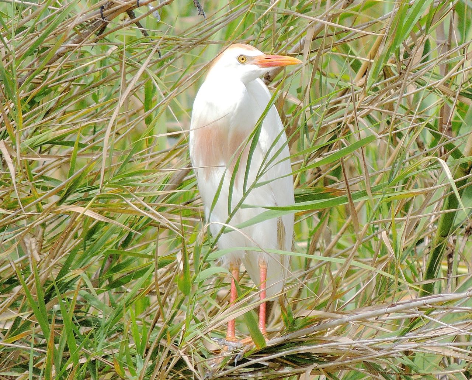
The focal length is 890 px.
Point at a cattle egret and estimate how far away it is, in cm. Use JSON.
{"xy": [267, 168], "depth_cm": 95.5}
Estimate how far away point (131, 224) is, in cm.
92.9
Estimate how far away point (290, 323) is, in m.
0.82
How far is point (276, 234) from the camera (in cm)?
104.6
